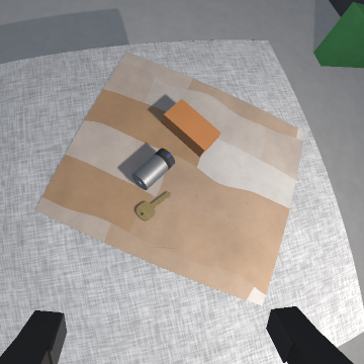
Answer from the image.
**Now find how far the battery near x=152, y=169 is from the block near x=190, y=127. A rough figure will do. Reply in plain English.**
I get 8 cm.

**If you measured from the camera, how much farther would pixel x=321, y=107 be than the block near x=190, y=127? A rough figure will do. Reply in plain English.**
By about 102 cm.

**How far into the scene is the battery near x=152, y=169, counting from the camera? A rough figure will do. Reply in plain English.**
I'd estimate 37 cm.

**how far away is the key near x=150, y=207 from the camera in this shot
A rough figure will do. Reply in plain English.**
Estimated at 38 cm.

